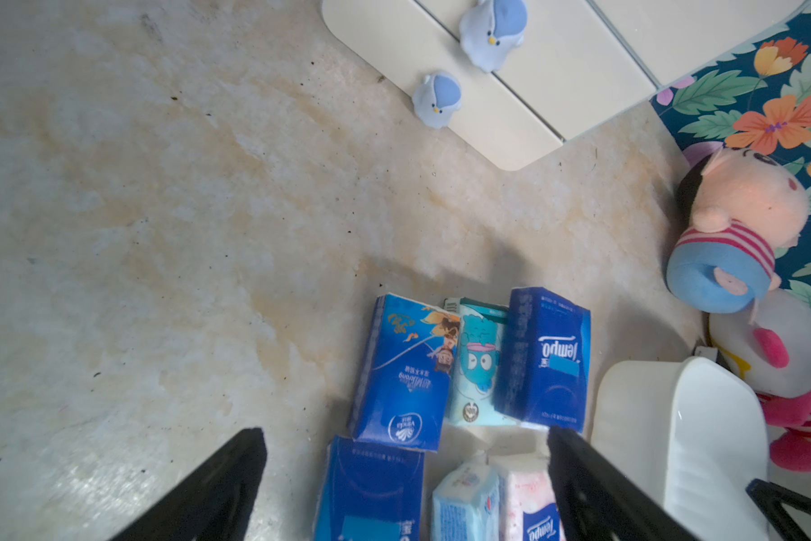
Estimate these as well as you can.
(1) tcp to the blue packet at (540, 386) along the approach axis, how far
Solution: approx. 62 millimetres
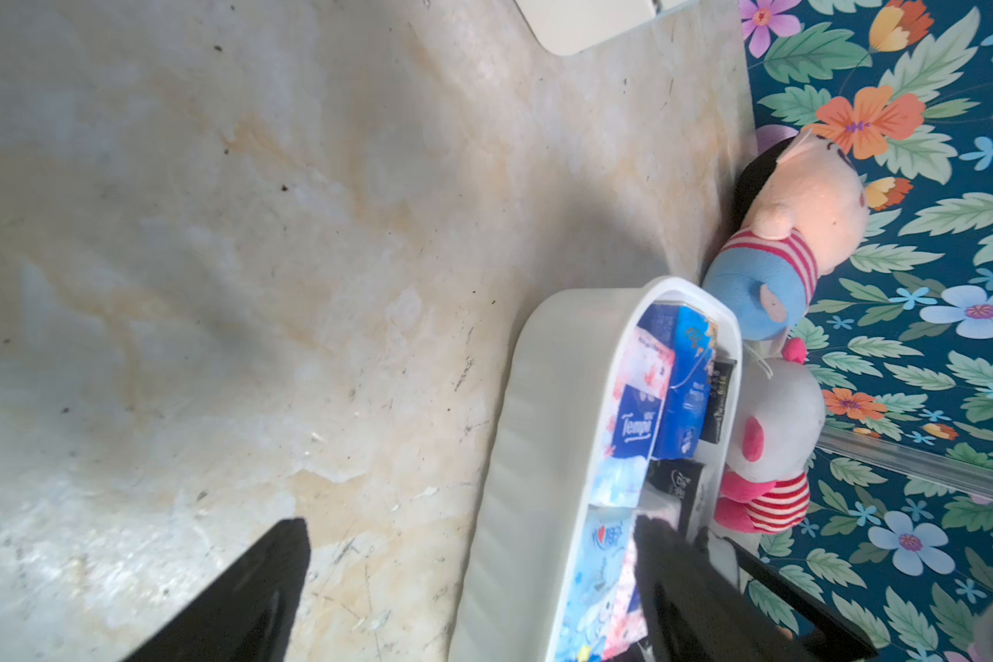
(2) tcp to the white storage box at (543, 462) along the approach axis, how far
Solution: approx. 54 millimetres
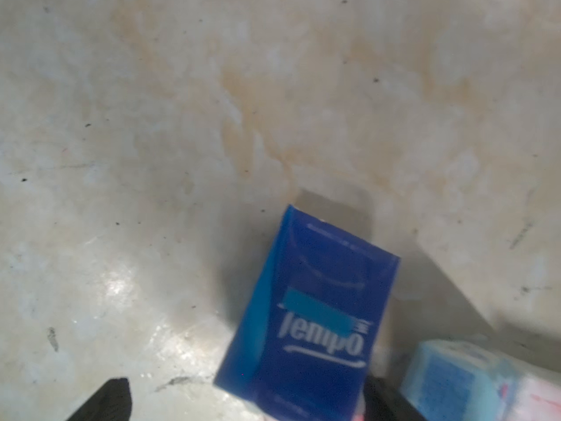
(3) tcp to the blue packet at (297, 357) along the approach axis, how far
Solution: approx. 15 millimetres
